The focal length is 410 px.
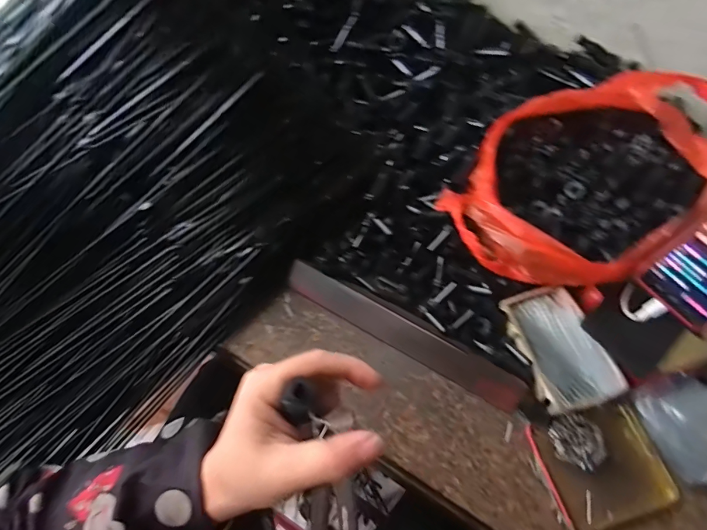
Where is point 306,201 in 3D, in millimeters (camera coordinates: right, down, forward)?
(-56, -76, 488)

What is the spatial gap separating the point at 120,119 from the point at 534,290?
507 mm

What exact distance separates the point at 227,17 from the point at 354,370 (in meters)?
0.47

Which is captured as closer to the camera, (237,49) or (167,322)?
(167,322)

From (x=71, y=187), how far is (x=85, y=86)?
12.0 cm

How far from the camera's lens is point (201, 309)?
437 millimetres

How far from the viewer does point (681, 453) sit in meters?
0.41

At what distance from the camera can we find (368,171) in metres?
0.52

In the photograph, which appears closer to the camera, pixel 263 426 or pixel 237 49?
pixel 263 426

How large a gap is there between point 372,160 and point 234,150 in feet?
0.56

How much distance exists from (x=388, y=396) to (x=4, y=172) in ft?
1.52

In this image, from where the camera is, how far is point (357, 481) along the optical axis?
106.6cm

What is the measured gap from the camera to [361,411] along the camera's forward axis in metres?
0.42

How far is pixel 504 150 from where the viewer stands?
0.51 metres

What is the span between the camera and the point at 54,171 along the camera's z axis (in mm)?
425

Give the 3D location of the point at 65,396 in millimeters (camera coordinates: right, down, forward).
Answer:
(-280, 127, 388)

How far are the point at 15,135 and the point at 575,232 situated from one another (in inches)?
24.18

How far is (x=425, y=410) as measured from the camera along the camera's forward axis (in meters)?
0.44

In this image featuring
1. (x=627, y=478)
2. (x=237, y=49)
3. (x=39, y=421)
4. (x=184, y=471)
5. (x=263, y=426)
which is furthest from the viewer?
(x=237, y=49)

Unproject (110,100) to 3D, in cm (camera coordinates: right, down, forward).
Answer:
(-27.2, -18.4, 44.8)

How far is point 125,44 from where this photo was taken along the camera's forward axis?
1.563ft

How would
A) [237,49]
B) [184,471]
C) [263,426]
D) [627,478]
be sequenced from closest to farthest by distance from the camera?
[263,426] < [184,471] < [627,478] < [237,49]

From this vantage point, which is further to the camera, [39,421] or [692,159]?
[692,159]
